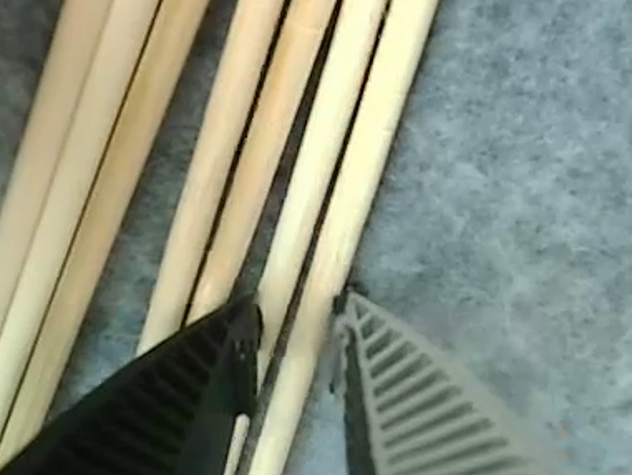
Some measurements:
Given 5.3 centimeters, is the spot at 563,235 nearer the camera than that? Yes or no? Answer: no
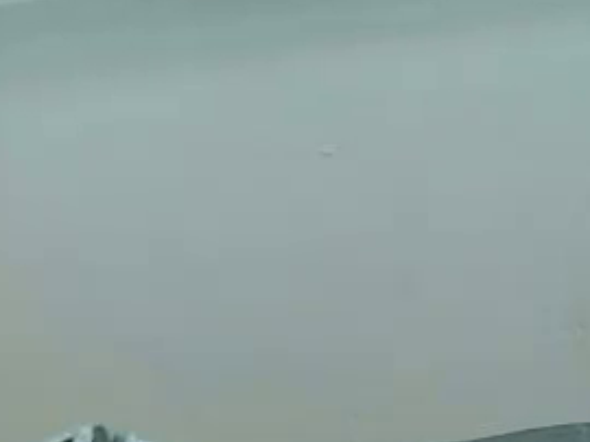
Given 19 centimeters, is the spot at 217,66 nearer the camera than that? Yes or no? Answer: no
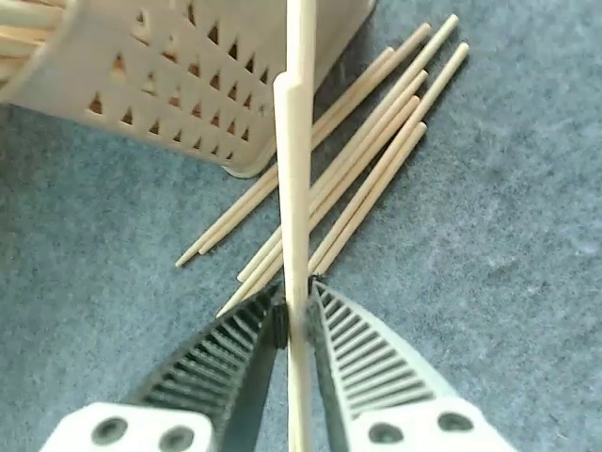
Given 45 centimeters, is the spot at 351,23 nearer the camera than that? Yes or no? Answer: yes
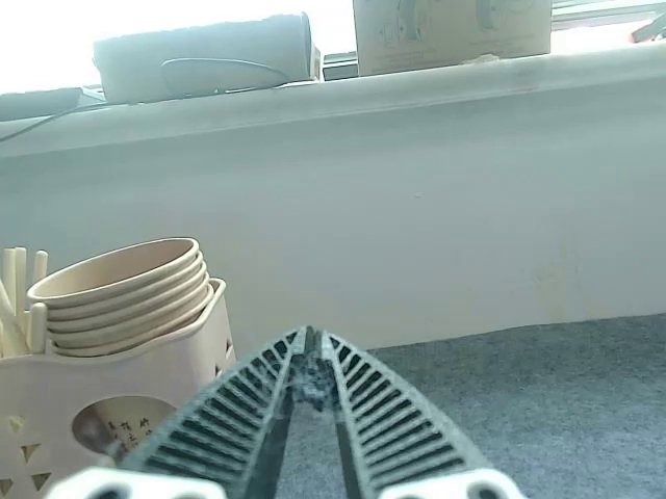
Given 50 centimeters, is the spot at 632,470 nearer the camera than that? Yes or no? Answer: yes
